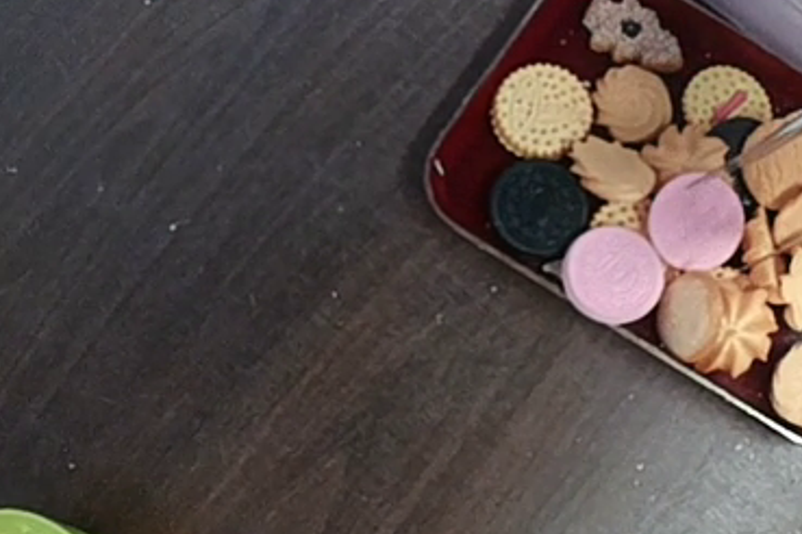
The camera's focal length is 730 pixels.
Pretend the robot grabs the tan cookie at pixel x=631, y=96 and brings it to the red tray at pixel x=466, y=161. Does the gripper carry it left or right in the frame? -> Left.
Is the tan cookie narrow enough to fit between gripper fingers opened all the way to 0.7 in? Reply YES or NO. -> NO.
